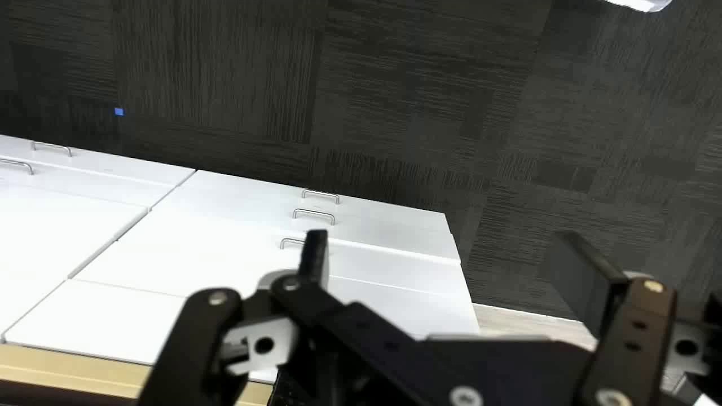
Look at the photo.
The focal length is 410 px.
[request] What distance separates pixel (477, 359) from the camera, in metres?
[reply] Close to 0.090 m.
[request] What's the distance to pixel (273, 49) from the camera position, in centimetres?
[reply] It's about 120.4 cm away.
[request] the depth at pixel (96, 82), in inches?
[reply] I'd say 49.8 in.
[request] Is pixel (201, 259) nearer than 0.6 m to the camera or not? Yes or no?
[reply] No.
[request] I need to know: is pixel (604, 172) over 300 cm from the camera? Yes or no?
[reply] No.
